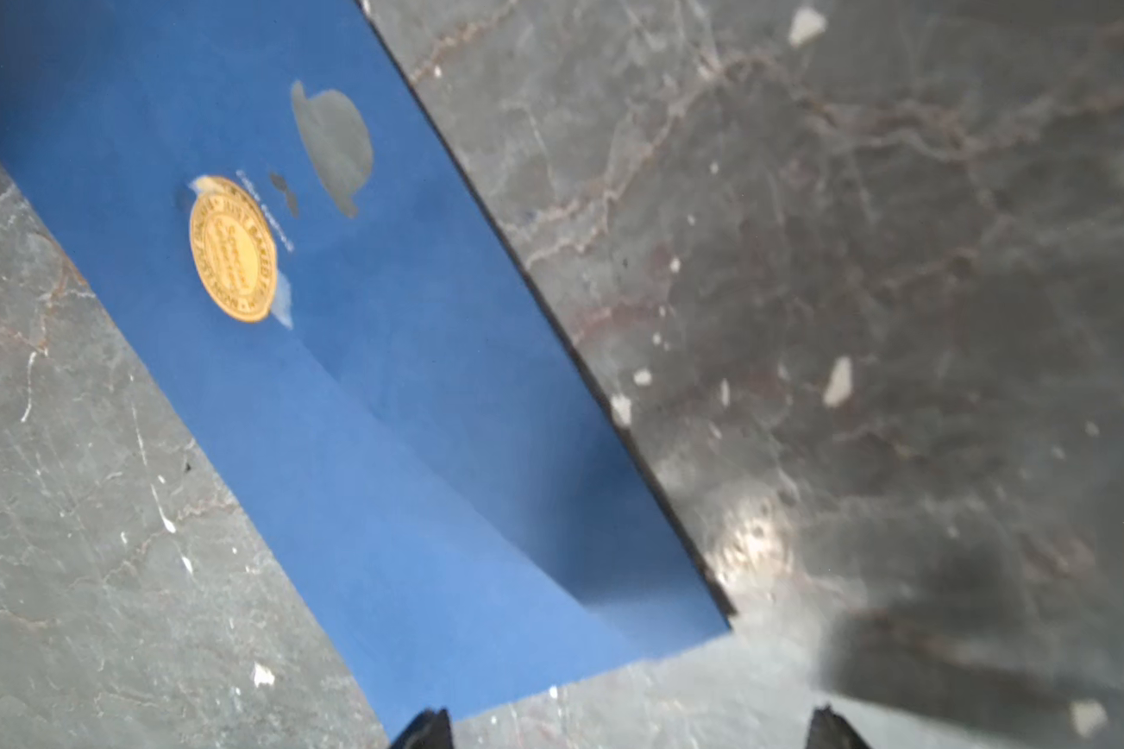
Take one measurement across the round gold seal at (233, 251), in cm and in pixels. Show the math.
True size ≈ 2.7 cm
Opposite edges: (233, 183), (233, 317)
Size in the image = 317 - 183 = 134 px
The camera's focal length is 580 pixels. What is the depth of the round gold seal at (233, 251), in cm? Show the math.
Depth = focal length × true size / size in the image = 580 × 2.7 / 134 = 11.7 cm
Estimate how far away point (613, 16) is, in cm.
8.2
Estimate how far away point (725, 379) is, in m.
0.093
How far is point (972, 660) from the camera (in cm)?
9.2
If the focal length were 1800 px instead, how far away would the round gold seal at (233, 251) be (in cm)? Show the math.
Depth = focal length × true size / size in the image = 1800 × 2.7 / 134 = 36.3 cm
